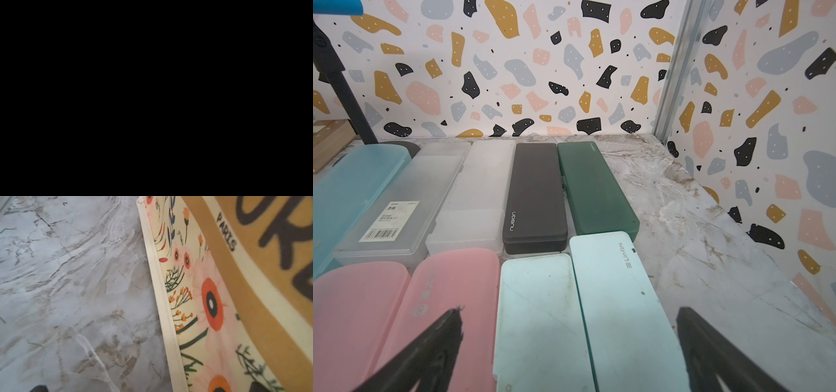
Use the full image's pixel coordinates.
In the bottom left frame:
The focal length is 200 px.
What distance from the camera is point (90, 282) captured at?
0.712 ft

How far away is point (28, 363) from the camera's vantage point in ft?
0.560

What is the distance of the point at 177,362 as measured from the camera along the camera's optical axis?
0.538 ft

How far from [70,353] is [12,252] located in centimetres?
15.4

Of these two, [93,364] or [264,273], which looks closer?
[264,273]

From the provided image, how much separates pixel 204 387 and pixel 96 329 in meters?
0.106

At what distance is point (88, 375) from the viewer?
0.548 feet

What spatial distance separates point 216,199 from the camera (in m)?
0.105

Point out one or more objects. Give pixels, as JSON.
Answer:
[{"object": "tan lettered band", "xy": [298, 250]}]

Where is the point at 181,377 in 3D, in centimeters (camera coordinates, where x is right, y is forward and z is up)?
(1.9, 15.8, -6.0)

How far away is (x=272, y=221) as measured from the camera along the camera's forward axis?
0.240 ft

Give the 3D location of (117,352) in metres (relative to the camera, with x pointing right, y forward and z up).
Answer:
(-0.036, 0.178, -0.048)

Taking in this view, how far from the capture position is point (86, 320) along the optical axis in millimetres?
193

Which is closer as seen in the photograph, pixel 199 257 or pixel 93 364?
pixel 199 257

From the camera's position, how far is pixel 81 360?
174 millimetres

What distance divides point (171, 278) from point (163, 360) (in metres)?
0.068

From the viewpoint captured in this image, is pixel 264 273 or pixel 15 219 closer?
pixel 264 273
